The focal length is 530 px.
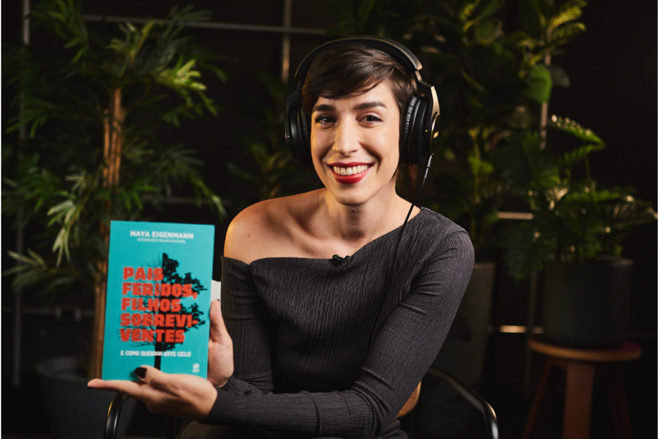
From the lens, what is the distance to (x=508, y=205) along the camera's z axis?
3.17 meters

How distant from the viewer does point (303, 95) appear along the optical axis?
41.9 inches

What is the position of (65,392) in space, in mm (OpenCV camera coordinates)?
(-1107, 725, 2227)

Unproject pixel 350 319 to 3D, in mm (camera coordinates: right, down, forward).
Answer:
(45, 208, 1104)

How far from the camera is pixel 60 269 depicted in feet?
7.47

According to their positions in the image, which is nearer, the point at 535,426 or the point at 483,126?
the point at 535,426

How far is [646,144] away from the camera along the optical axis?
3.04 meters

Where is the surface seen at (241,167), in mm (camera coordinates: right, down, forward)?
(-503, -297, 3055)

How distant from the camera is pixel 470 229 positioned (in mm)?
2562

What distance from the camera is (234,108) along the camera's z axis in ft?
9.98

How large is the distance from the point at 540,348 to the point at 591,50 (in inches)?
73.4

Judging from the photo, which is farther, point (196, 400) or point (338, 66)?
point (338, 66)

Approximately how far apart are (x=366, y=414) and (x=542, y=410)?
158 centimetres

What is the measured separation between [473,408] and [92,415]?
1.82 metres

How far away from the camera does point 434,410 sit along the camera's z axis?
2.52 m

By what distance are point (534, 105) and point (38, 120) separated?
2.59 m

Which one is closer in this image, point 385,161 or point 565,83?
point 385,161

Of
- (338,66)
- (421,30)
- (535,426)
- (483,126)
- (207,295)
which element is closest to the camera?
(207,295)

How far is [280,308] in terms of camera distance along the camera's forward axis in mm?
1118

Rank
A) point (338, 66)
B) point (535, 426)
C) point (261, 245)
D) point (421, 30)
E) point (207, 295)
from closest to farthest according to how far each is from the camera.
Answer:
point (207, 295) → point (338, 66) → point (261, 245) → point (535, 426) → point (421, 30)

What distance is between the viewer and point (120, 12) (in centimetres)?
296

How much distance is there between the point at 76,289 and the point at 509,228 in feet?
6.40

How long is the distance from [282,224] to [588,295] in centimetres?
143
